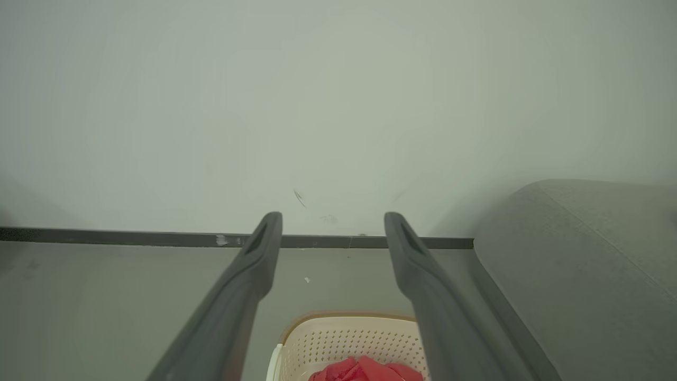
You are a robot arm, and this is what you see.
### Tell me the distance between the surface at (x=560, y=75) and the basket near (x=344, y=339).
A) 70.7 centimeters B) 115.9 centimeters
A)

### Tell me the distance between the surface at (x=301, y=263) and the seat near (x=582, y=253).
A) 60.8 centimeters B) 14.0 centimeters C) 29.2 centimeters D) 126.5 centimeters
A)

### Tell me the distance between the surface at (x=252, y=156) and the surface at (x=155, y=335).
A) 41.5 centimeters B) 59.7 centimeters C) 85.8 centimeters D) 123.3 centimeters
A)

